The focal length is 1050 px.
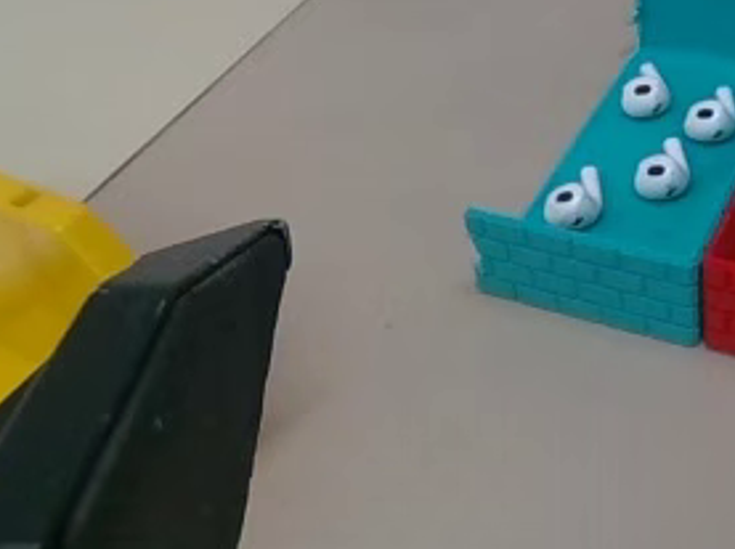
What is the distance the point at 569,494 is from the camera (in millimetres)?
269

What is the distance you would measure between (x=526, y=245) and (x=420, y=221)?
0.062 m

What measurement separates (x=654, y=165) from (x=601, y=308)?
2.38 inches

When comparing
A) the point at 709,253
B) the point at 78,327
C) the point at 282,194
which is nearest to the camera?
the point at 78,327

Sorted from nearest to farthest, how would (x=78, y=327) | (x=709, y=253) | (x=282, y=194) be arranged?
(x=78, y=327) → (x=709, y=253) → (x=282, y=194)

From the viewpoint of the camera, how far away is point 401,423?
0.981 ft

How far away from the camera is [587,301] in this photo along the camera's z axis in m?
0.305

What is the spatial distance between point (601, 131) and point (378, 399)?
0.133 m

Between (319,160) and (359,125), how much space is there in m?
0.023

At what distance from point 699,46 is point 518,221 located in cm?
14.2

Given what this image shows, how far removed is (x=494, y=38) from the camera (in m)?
0.436

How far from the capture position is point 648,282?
0.941 feet

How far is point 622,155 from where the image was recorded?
0.356m

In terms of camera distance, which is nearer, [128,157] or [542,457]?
[542,457]

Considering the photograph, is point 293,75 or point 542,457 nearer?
point 542,457

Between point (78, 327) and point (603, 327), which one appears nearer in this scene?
point (78, 327)

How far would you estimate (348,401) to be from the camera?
1.014ft

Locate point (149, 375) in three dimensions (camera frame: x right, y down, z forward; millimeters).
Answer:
(-14, 7, 73)

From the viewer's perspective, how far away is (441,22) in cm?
45.7

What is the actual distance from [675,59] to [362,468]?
208 mm

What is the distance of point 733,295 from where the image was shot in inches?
10.74

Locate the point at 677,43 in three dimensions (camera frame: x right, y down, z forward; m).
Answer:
(0.121, -0.091, 0.395)

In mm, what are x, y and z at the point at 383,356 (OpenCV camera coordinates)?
(6, 24, 319)
